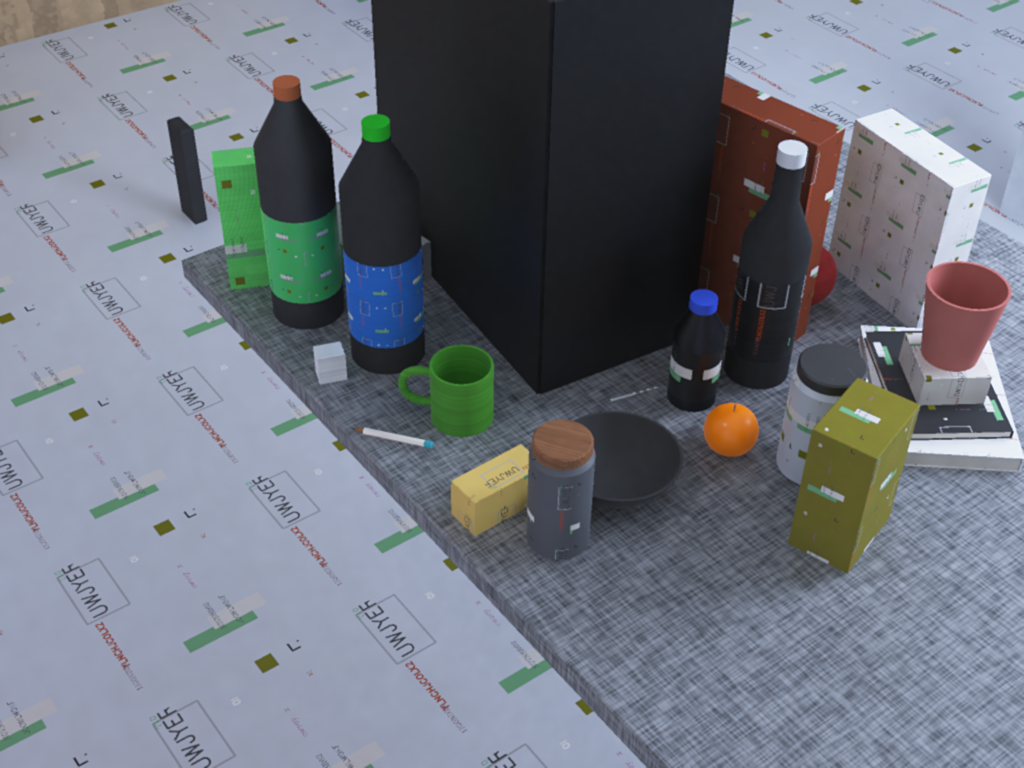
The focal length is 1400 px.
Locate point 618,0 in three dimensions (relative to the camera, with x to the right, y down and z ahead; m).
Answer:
(0.101, -0.365, 1.330)

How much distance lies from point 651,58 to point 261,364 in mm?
1644

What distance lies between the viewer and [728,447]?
1505mm

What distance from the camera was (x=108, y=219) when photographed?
3263 mm

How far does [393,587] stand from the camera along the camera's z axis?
242.6 centimetres

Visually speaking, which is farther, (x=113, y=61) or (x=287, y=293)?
(x=113, y=61)

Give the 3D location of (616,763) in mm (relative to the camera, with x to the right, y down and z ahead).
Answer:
(162, 588, 2164)

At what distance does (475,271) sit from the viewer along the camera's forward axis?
165.0cm

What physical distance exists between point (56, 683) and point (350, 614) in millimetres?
486

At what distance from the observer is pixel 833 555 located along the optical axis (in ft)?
4.612

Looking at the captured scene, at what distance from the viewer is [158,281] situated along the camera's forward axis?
121.41 inches

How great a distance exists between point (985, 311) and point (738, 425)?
0.283m

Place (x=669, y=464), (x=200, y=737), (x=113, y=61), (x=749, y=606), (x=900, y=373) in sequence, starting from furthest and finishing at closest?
(x=113, y=61)
(x=200, y=737)
(x=900, y=373)
(x=669, y=464)
(x=749, y=606)

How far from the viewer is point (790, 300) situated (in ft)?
5.058

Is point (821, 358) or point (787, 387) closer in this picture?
point (821, 358)

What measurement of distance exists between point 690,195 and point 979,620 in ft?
1.773

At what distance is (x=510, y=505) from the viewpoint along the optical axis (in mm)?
1449
